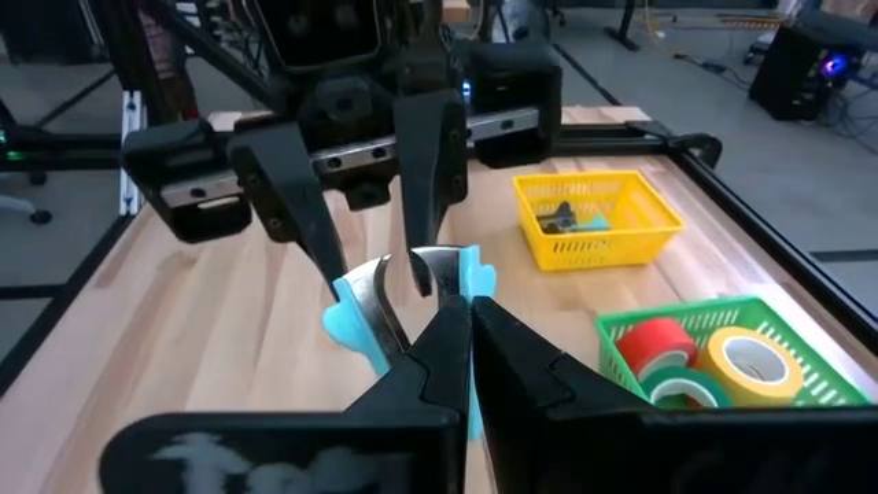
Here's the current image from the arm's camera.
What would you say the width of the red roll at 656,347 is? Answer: 48mm
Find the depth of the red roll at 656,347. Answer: 321mm
